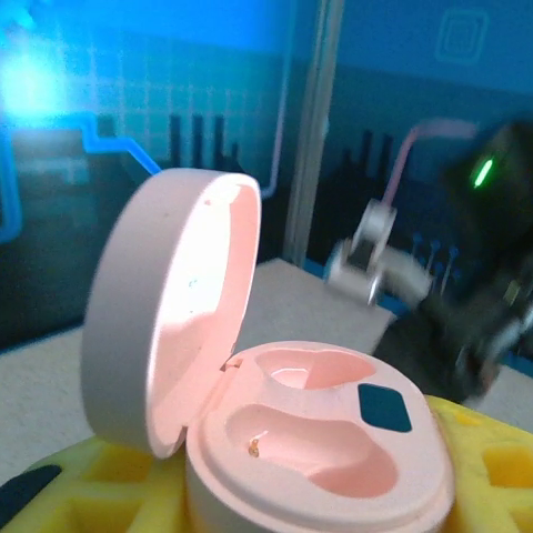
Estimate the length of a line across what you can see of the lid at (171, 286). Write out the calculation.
True size: about 3.8 cm
Edge pixels: (124, 445), (206, 171)
Apparent size = sqrt((206 - 124)^2 + (445 - 171)^2) = 286 px
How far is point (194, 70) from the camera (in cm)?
65.3
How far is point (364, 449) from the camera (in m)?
0.063
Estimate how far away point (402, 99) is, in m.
0.769
